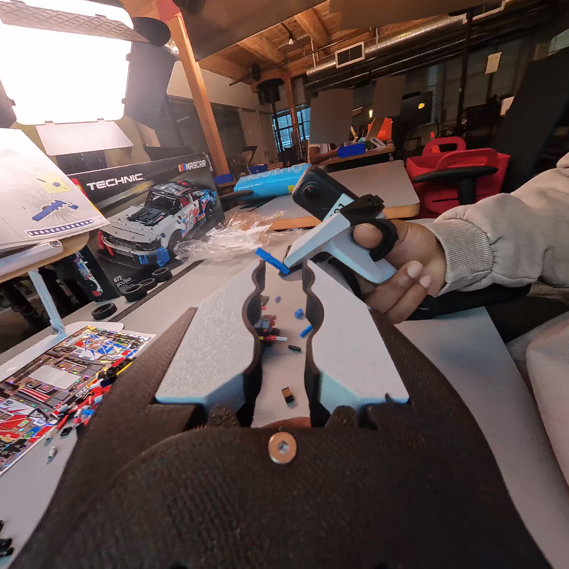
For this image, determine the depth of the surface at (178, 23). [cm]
320.9 cm, roughly.
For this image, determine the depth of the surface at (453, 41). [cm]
467.3 cm, roughly.
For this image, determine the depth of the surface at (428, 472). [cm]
4.7 cm, roughly.
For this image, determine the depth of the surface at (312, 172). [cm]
26.1 cm, roughly.
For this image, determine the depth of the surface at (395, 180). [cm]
94.1 cm, roughly.
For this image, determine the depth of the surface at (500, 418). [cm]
18.5 cm, roughly.
